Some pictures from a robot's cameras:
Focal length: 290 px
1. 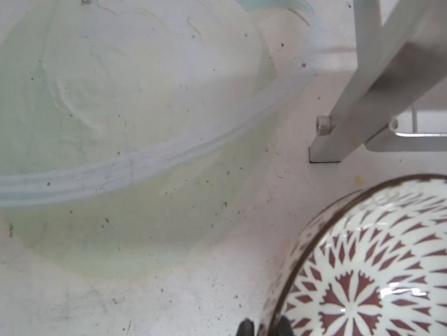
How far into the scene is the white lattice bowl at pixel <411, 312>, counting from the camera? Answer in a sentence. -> The white lattice bowl at pixel <411, 312> sits about 12.5 centimetres away.
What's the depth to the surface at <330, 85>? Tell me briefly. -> Estimated at 18.2 centimetres.
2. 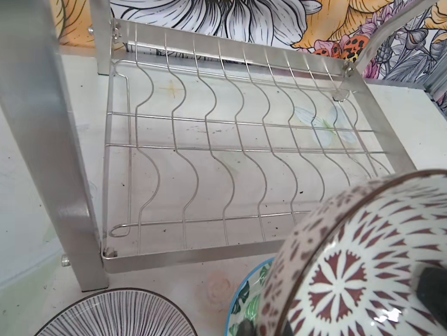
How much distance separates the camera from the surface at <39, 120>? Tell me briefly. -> 12.1 centimetres or so.
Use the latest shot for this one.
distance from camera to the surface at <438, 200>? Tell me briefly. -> Maybe 10.5 centimetres.
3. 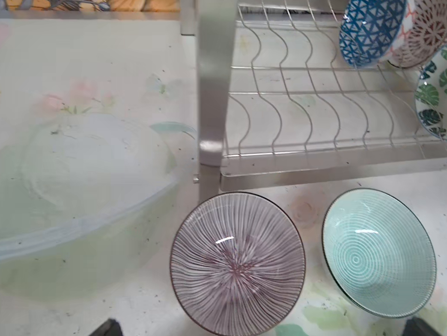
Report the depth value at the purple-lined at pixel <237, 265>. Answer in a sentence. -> It's about 28.5 centimetres away.
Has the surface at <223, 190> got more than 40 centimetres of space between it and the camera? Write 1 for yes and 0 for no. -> 0
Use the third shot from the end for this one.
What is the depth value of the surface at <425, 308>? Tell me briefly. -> Depth: 12.2 centimetres.
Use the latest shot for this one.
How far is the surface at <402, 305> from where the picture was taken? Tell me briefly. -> 23.6 centimetres from the camera.
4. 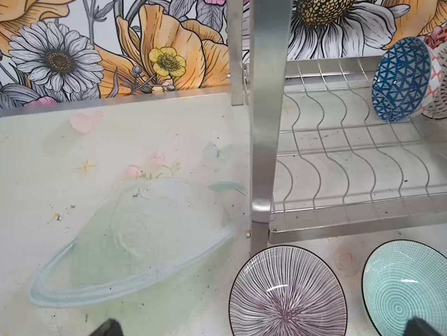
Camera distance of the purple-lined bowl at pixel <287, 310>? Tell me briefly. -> Close to 30.9 centimetres.
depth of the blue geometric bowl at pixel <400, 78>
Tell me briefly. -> Looks like 40.6 centimetres.
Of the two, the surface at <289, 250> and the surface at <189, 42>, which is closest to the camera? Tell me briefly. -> The surface at <289, 250>, by the look of it.
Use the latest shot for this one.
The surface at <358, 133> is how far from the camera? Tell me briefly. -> About 45.5 centimetres from the camera.
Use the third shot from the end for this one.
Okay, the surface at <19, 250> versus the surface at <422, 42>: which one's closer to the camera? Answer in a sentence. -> It's the surface at <19, 250>.
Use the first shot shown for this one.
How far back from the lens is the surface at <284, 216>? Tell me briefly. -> About 17.4 centimetres from the camera.
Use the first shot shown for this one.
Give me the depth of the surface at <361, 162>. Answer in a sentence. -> Its depth is about 17.1 centimetres.
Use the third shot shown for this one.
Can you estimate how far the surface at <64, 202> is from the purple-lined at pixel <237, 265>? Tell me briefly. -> roughly 18.6 centimetres
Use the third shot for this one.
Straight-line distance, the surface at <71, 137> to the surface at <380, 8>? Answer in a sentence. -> I get 41.3 centimetres.
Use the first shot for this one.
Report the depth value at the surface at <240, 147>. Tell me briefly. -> About 18.5 centimetres.
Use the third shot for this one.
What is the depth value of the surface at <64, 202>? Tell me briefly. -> 31.9 centimetres or so.
